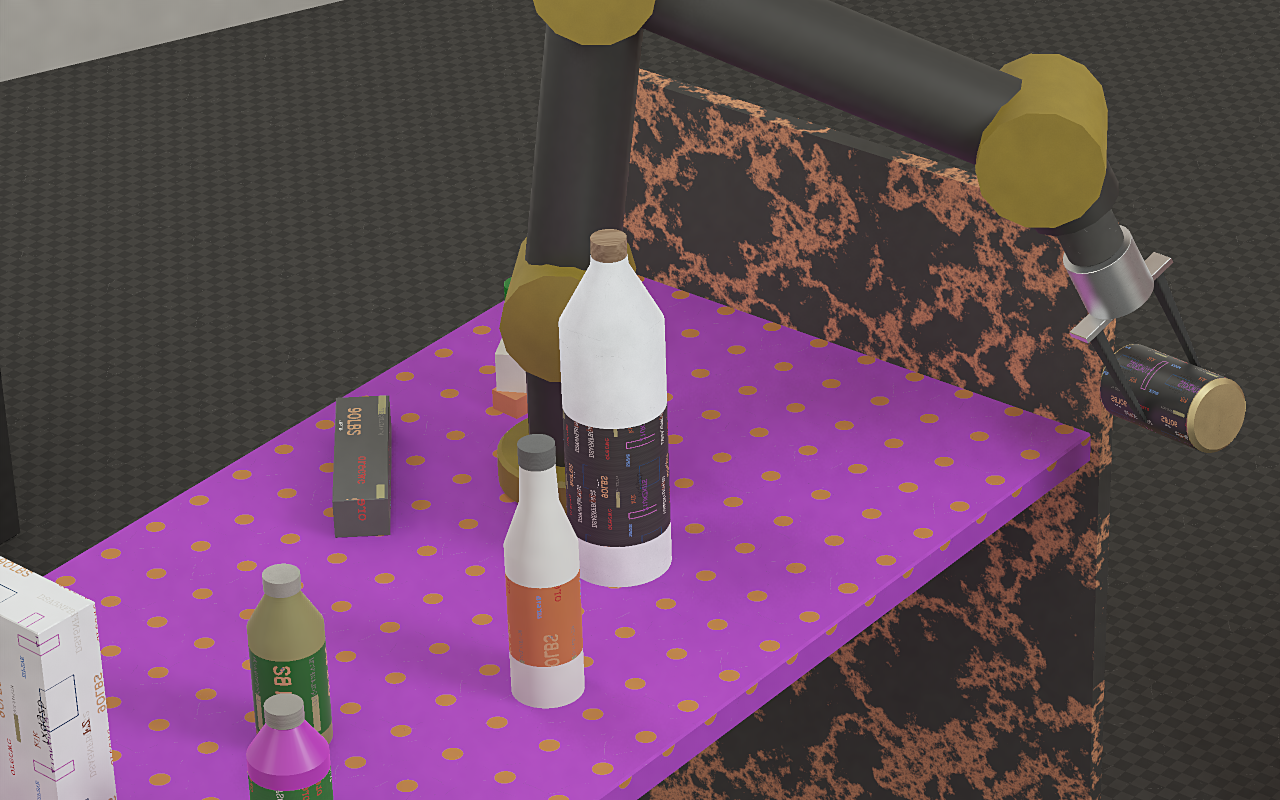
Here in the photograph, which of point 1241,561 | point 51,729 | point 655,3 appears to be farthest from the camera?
point 1241,561

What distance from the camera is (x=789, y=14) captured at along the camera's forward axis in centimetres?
335.6

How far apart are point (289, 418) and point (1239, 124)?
1.496 metres

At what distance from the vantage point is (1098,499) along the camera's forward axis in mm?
3722

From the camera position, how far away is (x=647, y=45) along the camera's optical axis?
611.1cm

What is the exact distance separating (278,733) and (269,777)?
3.4 cm

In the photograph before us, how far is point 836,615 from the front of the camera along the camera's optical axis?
11.306ft

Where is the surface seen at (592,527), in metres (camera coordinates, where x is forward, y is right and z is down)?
(3.472, -0.040, 0.107)

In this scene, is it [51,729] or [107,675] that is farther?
[107,675]

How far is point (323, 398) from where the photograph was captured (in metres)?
5.219

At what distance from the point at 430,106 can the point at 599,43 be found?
8.504 ft

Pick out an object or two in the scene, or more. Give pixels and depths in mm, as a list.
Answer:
- bottle (288, 755): 3097 mm

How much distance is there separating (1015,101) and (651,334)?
353 millimetres

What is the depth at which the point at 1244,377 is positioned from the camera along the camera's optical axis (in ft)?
17.046

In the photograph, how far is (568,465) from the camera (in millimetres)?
3466

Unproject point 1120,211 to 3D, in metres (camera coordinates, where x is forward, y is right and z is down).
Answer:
(5.601, 0.652, -0.256)

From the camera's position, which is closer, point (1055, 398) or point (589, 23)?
point (589, 23)

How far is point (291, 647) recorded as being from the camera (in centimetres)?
323.7
